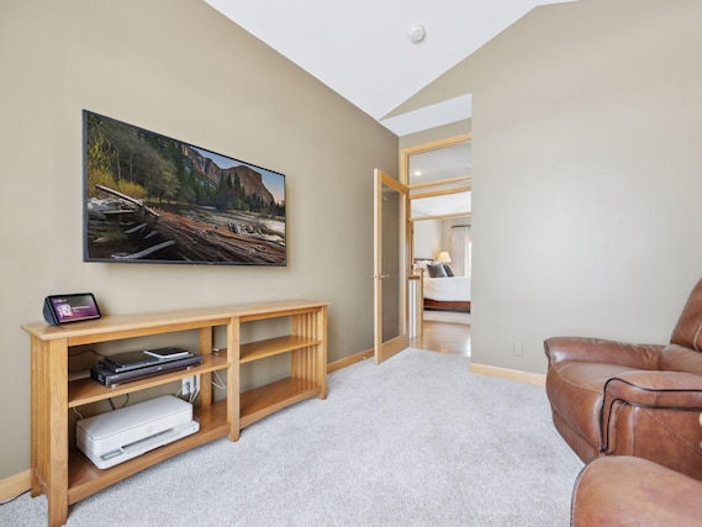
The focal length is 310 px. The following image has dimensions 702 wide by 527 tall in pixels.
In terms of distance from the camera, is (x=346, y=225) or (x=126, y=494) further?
(x=346, y=225)

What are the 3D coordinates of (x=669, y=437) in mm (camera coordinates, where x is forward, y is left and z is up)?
(1147, -1178, -643)

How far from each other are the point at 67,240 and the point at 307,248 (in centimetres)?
164

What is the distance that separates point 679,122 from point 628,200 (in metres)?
0.61

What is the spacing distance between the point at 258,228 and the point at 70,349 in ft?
4.12

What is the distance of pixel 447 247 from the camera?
9.61 meters

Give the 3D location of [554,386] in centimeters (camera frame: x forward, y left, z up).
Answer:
(170, -111, -67)

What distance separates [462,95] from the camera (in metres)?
3.19

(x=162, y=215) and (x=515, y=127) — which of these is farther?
(x=515, y=127)

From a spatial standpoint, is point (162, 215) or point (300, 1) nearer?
point (162, 215)

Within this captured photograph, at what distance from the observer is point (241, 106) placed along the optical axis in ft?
7.67

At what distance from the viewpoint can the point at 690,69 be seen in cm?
223

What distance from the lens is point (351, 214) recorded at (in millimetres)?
3352

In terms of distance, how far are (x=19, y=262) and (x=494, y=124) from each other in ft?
11.6

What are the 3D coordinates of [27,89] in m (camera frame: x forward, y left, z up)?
(1.46, 1.47, 0.79)

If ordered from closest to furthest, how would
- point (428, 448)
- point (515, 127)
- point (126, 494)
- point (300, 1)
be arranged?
point (126, 494)
point (428, 448)
point (300, 1)
point (515, 127)

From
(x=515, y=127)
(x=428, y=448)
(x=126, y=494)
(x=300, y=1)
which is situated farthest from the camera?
(x=515, y=127)

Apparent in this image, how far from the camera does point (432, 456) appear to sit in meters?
1.68

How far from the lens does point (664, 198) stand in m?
2.30

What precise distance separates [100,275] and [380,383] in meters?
2.15

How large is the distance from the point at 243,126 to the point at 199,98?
34 centimetres

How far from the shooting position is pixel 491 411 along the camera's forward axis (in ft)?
7.25

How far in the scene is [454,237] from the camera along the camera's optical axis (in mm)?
9394
